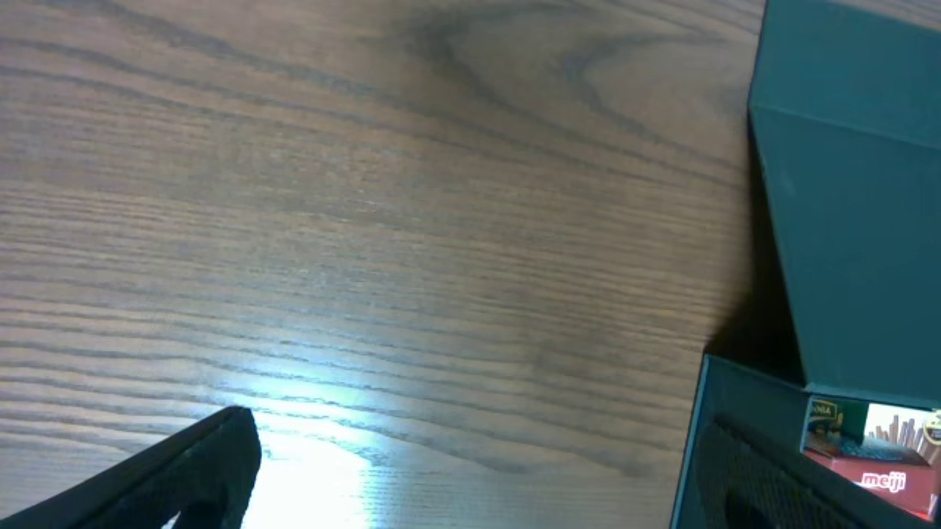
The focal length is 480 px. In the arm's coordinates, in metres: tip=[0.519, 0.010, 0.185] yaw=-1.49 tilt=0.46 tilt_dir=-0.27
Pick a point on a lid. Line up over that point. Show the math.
Lid: pixel (844, 103)
Going straight down, the gripper lands at: (419, 313)
Offset right in the image ~ 0.283 m
Offset up in the image ~ 0.140 m
Image right, in the arm's axes = (cos(yaw), sin(yaw)) = (cos(-1.49), sin(-1.49)) = (0.081, -0.997)
Image up, in the arm's axes = (-sin(yaw), cos(yaw)) = (0.997, 0.081)
Move = offset right * image right + offset up * image up = 0.283 * (0.081, -0.997) + 0.140 * (0.997, 0.081) = (0.163, -0.271) m
New position = tip + move = (0.519, 0.010) + (0.163, -0.271) = (0.682, -0.261) m
Distance to move = sqrt(0.163**2 + (-0.271)**2) = 0.316 m
Lined up before the move (within 0.02 m)? 0.316 >= 0.02, so no
